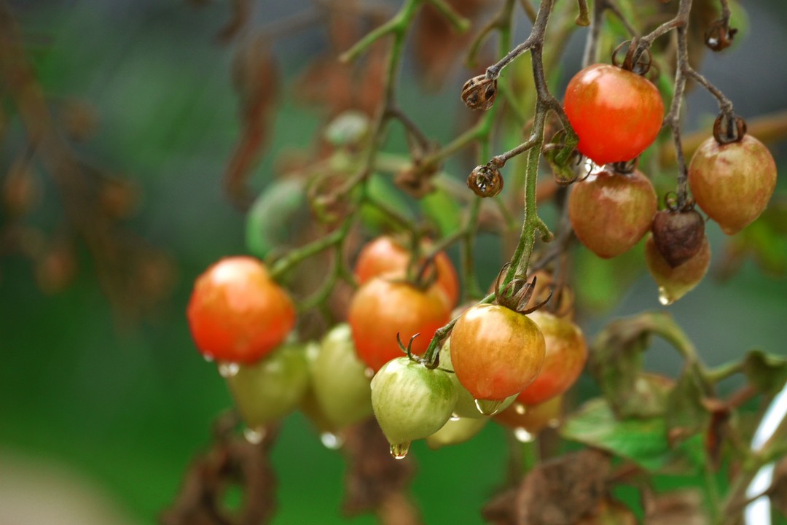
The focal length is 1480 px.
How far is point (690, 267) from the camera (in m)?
0.30
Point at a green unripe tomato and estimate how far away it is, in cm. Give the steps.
Location: (340, 380)
Endpoints: (333, 328), (347, 425)
Size in the image = sqrt((347 - 333)^2 + (425 - 328)^2) = 98 px
Real size ≈ 2.4 cm
Distance from the camera = focal length * real size / size in the image = 1480 * 2.4 / 98 = 36.2 cm
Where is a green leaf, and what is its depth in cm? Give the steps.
Location: (632, 439)
Endpoints: (570, 418), (702, 461)
Size in the image = sqrt((702 - 570)^2 + (461 - 418)^2) = 139 px
Real size ≈ 3.5 cm
Distance from the camera = focal length * real size / size in the image = 1480 * 3.5 / 139 = 37.3 cm
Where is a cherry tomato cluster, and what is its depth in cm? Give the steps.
Location: (373, 345)
Endpoints: (192, 329), (577, 374)
Size in the image = sqrt((577 - 192)^2 + (374 - 329)^2) = 388 px
Real size ≈ 9.0 cm
Distance from the camera = focal length * real size / size in the image = 1480 * 9.0 / 388 = 34.3 cm
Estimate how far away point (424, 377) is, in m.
0.29
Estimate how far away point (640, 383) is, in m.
0.38
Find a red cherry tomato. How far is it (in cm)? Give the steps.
Location: (239, 311)
Endpoints: (210, 267), (266, 353)
Size in the image = sqrt((266 - 210)^2 + (353 - 267)^2) = 103 px
Real size ≈ 2.6 cm
Distance from the camera = focal length * real size / size in the image = 1480 * 2.6 / 103 = 37.4 cm
